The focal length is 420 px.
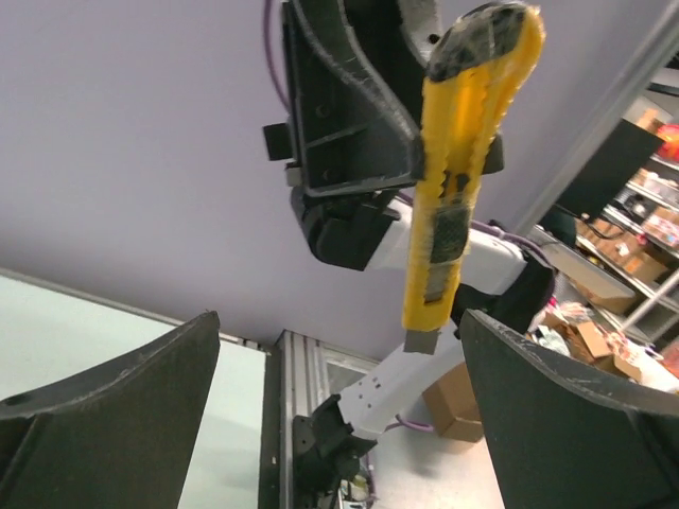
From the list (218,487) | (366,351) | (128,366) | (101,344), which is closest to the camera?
(128,366)

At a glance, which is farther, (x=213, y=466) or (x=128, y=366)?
(x=213, y=466)

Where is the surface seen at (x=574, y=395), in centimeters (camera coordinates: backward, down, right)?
(-7.6, 2.5, 4.3)

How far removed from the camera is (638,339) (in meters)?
3.282

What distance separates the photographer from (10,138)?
610 mm

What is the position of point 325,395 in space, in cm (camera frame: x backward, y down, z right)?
(-77.1, 25.5, -3.4)

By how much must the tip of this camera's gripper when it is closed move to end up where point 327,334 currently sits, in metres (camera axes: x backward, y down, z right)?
(-0.743, 0.147, -0.032)

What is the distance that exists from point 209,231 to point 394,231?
18.86 inches

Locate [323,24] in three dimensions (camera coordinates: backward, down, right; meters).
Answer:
(-0.173, -0.098, -0.008)

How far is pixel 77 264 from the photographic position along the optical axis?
2.382ft

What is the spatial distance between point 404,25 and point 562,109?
1.986 ft

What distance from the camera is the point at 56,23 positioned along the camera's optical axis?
54.5 centimetres

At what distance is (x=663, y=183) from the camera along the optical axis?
3.360 metres

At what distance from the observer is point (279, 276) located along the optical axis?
2.621ft

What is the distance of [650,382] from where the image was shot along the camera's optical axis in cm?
299.0

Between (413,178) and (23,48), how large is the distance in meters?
0.669

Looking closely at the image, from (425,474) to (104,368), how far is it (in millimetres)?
757

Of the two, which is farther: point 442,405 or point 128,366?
point 442,405

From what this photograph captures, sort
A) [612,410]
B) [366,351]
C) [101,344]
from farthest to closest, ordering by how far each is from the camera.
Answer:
1. [366,351]
2. [101,344]
3. [612,410]

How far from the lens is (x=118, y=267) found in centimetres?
74.1

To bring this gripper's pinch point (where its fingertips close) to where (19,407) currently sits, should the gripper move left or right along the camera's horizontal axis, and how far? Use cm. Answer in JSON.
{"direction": "left", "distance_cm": 4.9}

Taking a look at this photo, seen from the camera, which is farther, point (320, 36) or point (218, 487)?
point (218, 487)

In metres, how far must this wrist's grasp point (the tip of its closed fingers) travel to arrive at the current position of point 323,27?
0.117

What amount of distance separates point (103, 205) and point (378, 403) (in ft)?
1.777

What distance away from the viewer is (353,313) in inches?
34.30

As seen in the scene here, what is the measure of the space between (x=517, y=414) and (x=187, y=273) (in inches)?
29.33

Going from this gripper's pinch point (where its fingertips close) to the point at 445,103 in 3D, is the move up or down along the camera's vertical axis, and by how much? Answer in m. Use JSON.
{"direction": "up", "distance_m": 0.063}
